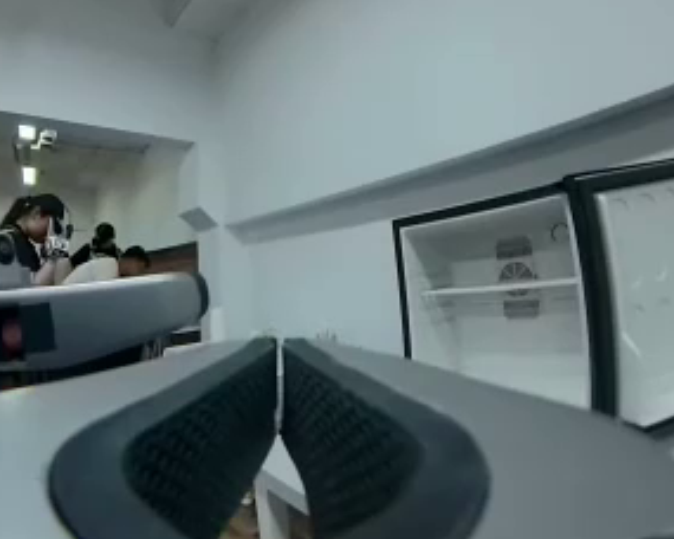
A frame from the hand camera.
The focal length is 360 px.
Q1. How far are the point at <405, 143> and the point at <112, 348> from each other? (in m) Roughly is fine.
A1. About 1.39 meters.

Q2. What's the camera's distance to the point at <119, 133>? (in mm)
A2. The point at <119, 133> sits about 1939 millimeters away.

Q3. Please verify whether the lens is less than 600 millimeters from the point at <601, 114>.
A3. No

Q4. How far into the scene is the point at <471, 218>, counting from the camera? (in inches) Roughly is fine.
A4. About 29 inches from the camera.

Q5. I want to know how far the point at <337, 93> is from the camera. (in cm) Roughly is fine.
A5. Looks like 158 centimeters.

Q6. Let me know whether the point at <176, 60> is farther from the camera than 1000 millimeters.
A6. Yes

